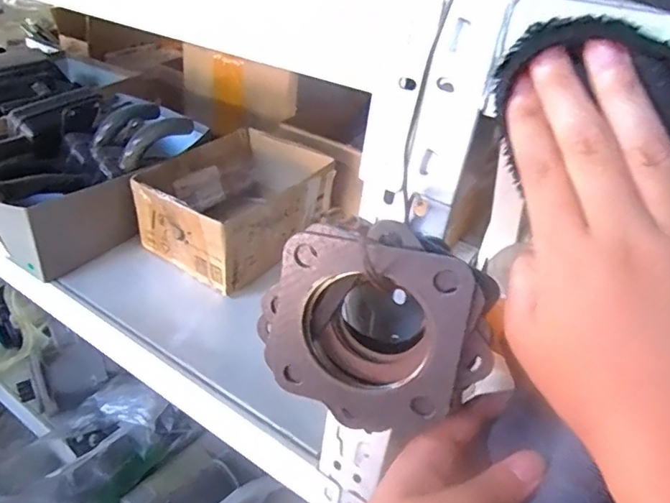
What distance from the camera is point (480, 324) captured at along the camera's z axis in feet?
0.822

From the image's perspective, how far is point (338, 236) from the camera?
0.250 m

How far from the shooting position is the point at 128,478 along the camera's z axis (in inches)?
27.71

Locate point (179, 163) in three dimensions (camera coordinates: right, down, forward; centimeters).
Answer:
(-19.5, -11.0, 65.6)

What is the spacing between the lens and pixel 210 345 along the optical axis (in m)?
0.571

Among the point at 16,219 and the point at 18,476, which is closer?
the point at 16,219

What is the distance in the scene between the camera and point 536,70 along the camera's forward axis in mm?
219

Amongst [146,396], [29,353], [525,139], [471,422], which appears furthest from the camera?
[29,353]

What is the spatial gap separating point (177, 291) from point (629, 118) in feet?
1.693

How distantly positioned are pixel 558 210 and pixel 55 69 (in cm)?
77.0

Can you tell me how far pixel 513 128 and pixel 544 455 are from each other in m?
0.145

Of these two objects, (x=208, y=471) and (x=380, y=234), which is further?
(x=208, y=471)

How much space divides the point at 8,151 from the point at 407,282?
59.9 cm

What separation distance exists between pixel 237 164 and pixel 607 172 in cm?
58.1

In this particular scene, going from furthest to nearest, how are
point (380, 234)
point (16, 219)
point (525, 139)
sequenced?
point (16, 219)
point (380, 234)
point (525, 139)

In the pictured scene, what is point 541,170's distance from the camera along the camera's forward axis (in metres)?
0.218

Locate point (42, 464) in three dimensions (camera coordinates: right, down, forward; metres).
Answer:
(-0.419, 0.304, 0.741)

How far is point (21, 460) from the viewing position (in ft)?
2.390

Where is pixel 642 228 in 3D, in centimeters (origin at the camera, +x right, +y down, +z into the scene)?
(10.5, -0.8, 20.4)

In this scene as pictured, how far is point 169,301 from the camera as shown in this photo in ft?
2.012

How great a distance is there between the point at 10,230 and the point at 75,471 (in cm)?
34.0

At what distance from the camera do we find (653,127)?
0.206 m
